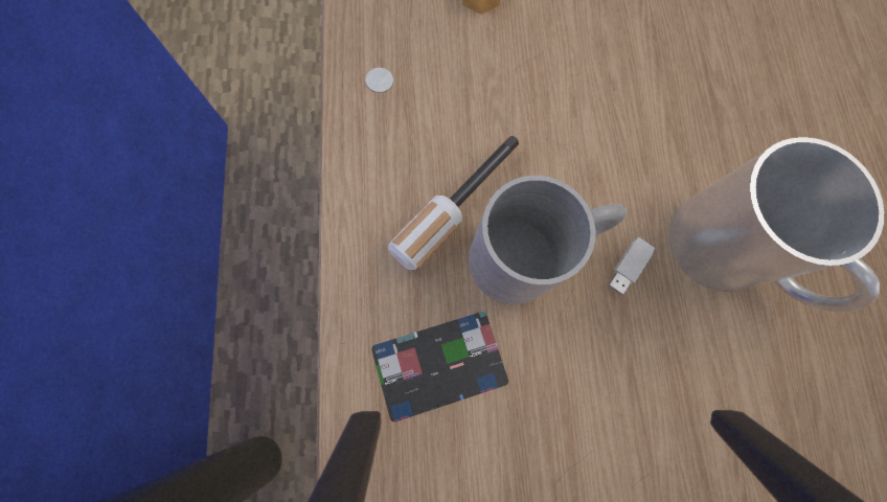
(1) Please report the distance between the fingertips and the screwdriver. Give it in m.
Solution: Approximately 0.219 meters.
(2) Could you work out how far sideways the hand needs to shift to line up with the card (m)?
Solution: Left: 0.030 meters.
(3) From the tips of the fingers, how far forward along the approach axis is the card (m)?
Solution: Approximately 0.195 meters.
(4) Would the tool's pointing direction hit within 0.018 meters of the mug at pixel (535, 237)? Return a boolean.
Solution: False
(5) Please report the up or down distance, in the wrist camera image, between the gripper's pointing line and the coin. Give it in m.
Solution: Up: 0.121 meters.
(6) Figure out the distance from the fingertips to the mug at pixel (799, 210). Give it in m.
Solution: Approximately 0.313 meters.
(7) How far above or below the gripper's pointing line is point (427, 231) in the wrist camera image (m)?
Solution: Up: 0.010 meters.
